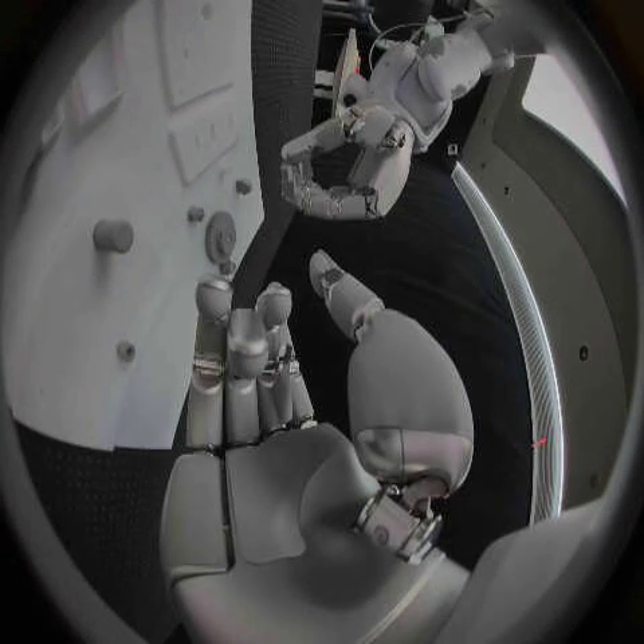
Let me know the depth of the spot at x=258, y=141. approx. 9.8 inches
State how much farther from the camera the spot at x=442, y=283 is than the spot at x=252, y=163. approx. 29.6 inches
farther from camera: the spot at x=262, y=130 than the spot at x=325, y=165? no
